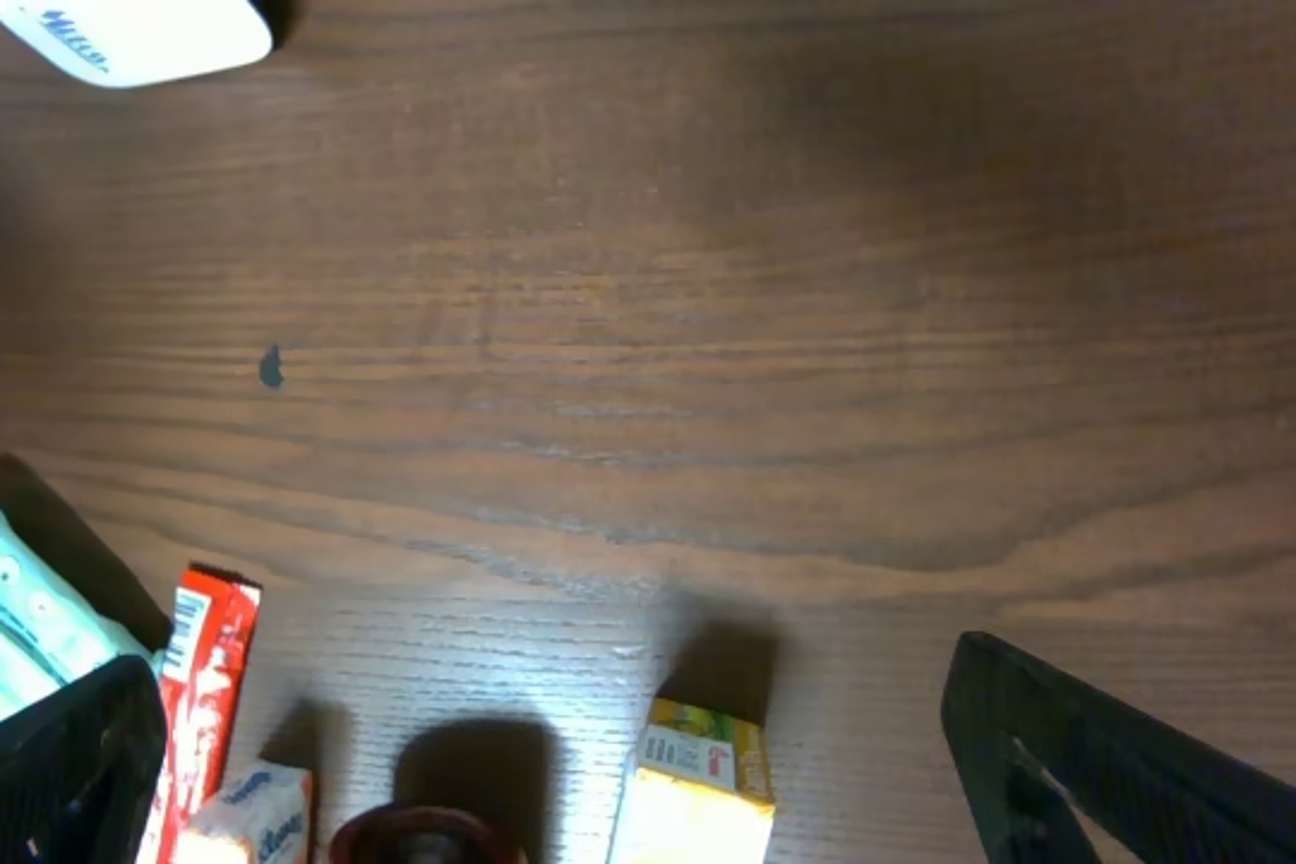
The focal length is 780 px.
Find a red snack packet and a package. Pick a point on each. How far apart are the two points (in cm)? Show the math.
Red snack packet: at (214, 601), depth ≈ 29.8 cm
Package: at (699, 807), depth ≈ 20.8 cm
Offset in the image plane ≈ 17.1 cm
Depth offset = 29.8 − 20.8 = 9.0 cm
Straight-line distance = √(offset in the image plane² + depth offset²) = √(17.1² + 9.0²) = 19.3 cm
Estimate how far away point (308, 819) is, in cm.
28.7
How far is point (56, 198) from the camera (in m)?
0.318
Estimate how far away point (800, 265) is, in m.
0.254
